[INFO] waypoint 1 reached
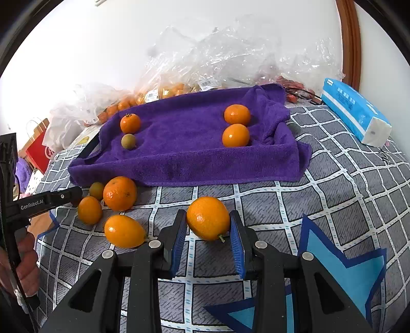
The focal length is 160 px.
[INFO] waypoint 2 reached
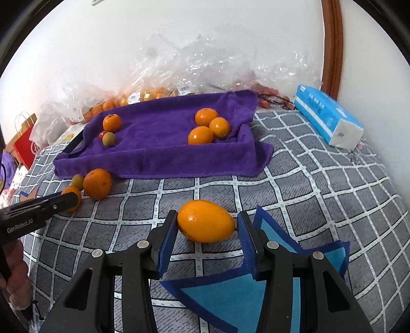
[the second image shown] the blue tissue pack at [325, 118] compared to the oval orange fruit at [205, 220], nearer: The oval orange fruit.
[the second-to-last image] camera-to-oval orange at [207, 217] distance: 10.1 cm.
